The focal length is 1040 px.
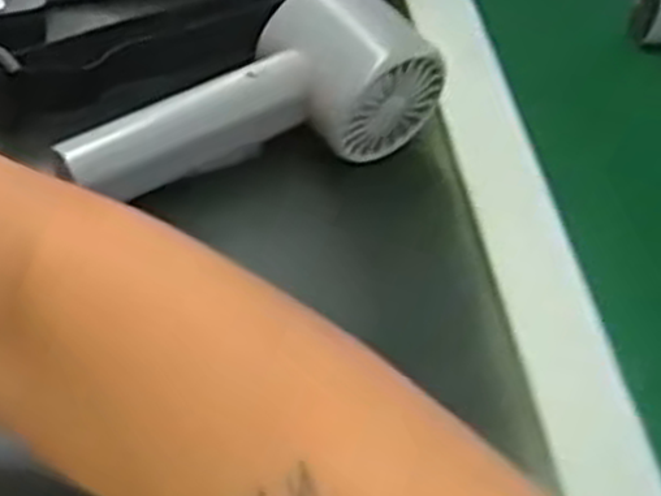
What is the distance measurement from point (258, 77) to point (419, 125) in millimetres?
73

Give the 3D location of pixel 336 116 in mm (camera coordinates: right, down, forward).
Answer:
(1, -52, 421)

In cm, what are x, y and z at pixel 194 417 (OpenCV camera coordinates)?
(-3.0, 3.8, 23.1)

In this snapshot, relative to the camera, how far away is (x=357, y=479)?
23.1 cm

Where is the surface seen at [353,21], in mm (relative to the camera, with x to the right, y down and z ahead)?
(8, -89, 423)

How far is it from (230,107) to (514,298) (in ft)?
0.424

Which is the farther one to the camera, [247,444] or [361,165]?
[361,165]

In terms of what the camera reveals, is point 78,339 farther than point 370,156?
No

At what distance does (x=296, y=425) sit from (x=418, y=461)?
0.027m

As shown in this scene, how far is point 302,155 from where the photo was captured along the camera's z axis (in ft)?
1.453

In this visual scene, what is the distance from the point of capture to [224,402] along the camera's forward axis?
0.758 ft

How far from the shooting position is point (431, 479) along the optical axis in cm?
23.4

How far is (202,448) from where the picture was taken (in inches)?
9.14

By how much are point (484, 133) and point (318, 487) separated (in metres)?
0.273

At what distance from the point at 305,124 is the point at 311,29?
3.8 centimetres

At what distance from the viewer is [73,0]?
19.33 inches

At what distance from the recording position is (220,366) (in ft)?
0.766

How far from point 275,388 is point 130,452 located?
0.038 metres

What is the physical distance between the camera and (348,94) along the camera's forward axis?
0.418 metres

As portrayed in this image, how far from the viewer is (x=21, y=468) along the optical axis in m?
0.318

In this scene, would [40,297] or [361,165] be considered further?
[361,165]
